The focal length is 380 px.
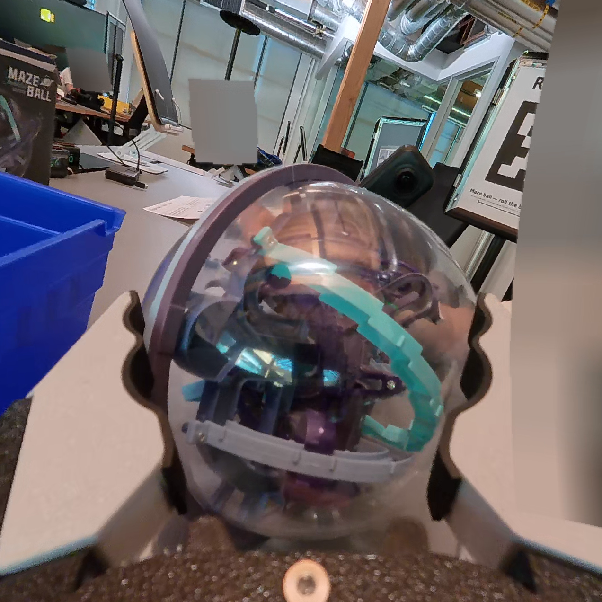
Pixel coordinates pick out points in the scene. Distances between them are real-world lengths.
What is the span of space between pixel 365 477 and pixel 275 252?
7.8cm

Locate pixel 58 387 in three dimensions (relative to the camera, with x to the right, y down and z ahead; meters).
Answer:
(-0.055, 0.020, 0.087)

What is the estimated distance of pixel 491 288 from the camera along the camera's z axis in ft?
10.704

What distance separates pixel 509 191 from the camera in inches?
30.01

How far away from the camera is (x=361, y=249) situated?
136 mm

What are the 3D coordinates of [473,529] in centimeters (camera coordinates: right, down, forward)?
(3.0, 4.0, 6.3)

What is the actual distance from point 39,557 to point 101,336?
2.30 inches

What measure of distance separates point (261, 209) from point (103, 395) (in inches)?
3.23

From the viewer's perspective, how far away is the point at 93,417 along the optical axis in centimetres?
7.9

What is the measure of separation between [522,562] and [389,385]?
0.227ft

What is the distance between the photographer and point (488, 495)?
62 mm

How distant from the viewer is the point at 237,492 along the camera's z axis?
120 mm

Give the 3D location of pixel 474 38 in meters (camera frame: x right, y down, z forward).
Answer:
(1.913, -2.838, 4.320)

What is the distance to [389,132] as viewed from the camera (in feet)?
5.570

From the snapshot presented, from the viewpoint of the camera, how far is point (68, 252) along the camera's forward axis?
17.9cm

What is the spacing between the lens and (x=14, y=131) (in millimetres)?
404
